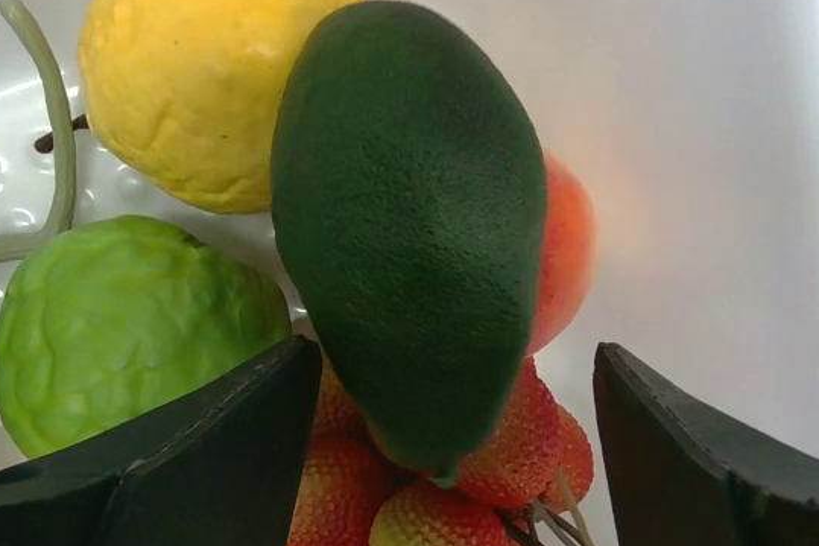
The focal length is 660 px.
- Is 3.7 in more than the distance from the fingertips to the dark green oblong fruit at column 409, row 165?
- Yes.
